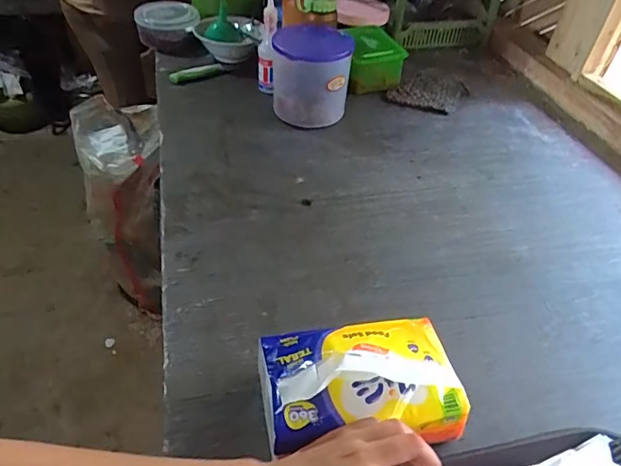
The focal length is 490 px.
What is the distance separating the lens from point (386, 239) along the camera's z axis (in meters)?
0.677

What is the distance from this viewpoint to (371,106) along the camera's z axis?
924mm

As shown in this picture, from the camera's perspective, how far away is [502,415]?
1.635 feet

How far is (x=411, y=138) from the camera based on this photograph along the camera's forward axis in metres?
0.848

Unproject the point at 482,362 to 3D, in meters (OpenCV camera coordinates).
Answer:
(0.190, 0.144, 0.540)

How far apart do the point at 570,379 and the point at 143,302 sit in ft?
4.686

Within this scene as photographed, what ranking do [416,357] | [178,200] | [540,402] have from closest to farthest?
[416,357]
[540,402]
[178,200]

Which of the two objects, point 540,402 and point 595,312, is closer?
point 540,402

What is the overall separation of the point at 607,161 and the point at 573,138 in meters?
0.075

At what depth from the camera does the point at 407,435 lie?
0.374m

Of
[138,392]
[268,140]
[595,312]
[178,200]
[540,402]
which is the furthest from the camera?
[138,392]

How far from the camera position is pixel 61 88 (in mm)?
1928

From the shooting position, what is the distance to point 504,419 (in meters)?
0.495

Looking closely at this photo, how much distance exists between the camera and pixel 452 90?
958mm

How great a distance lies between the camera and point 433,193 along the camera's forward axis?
0.749m

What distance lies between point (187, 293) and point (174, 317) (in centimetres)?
3.8

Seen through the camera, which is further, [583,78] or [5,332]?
[5,332]

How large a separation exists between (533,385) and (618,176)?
44.9 cm

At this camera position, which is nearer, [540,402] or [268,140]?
[540,402]

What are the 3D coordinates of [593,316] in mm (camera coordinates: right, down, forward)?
(341, 101, 589)

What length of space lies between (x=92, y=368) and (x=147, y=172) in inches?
26.94

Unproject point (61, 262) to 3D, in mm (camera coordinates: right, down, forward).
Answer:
(-873, 105, 1718)

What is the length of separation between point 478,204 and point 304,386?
446mm
